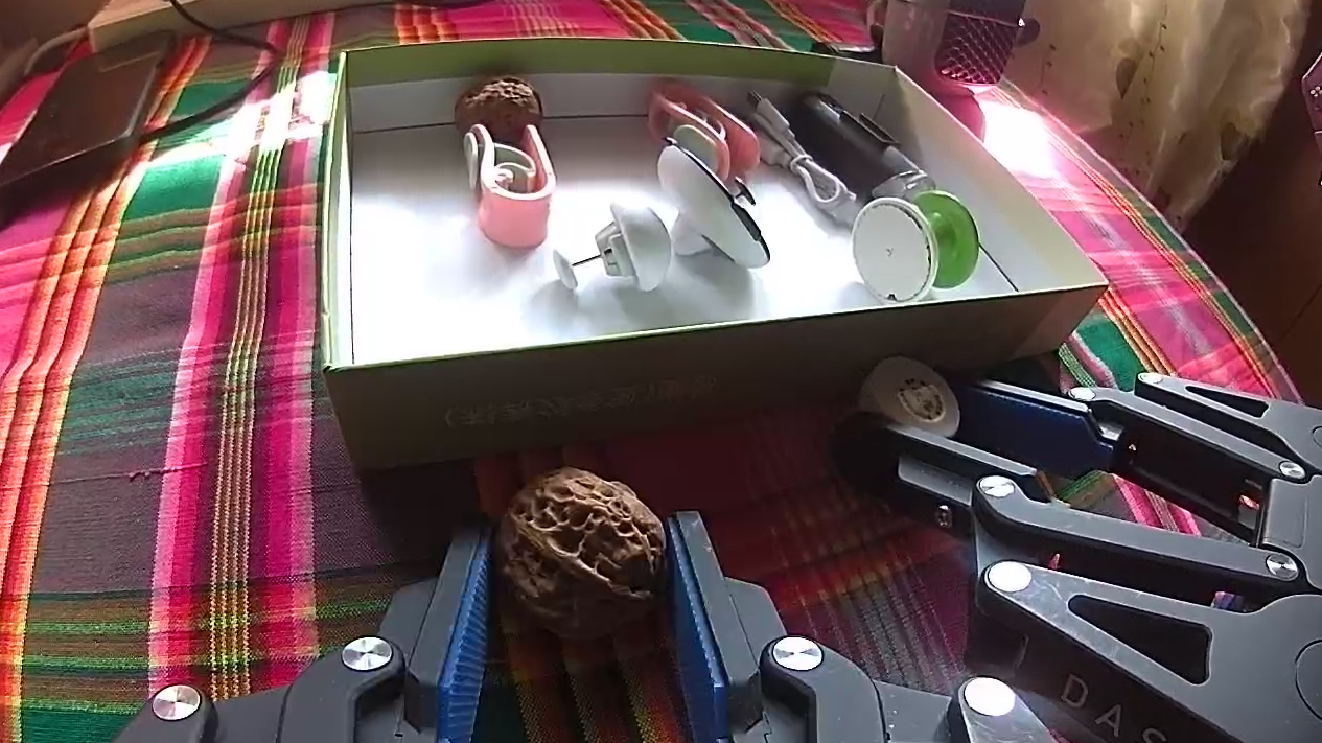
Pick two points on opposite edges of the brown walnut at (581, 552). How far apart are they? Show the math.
Real span: about 3.1 cm
Endpoints: (581, 469), (581, 640)
Span in pixels = 640 - 469 = 171 px
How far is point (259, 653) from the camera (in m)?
0.107
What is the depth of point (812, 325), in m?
0.131
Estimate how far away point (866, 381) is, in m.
0.144
